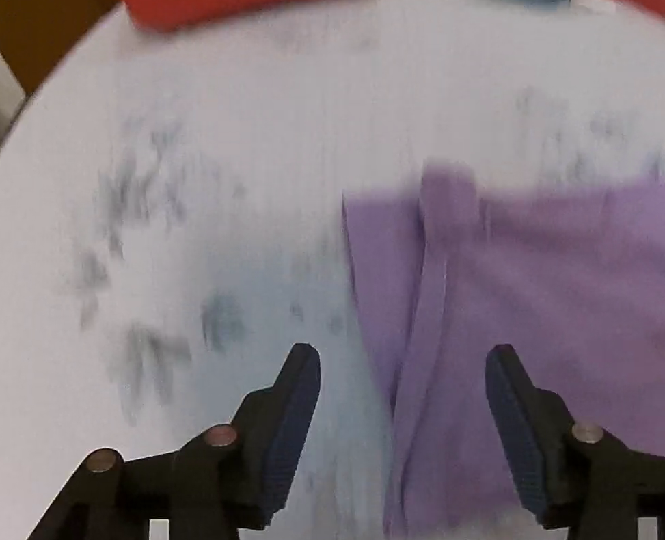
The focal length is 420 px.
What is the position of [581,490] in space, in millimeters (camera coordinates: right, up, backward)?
(44, -42, -60)

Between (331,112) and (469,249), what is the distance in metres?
0.149

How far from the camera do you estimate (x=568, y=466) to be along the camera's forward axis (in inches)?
2.62

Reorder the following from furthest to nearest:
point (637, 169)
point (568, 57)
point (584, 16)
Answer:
point (584, 16), point (568, 57), point (637, 169)

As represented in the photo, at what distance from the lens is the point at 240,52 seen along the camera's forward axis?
351 millimetres

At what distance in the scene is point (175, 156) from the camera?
0.991ft

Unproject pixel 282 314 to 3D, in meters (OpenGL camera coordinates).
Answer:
(-0.029, -0.025, -0.239)

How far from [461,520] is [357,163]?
0.228 metres

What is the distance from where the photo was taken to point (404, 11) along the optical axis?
359 mm

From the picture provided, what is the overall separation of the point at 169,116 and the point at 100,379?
0.216 meters

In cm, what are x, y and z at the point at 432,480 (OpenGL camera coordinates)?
(4.7, -10.8, -19.0)

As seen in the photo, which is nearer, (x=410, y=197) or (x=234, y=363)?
(x=234, y=363)

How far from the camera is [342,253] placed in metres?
0.251

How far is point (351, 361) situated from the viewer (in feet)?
0.731

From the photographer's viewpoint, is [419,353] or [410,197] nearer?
[419,353]

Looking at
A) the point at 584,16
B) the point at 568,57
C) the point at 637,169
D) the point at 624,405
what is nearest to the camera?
the point at 624,405

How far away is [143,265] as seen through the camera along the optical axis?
0.865ft

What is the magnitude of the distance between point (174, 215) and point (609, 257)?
29.2 centimetres

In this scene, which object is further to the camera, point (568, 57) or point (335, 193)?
point (568, 57)

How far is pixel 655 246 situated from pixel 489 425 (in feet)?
0.558

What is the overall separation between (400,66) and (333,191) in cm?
13.9

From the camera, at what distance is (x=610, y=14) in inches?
13.81

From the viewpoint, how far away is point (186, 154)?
0.301m
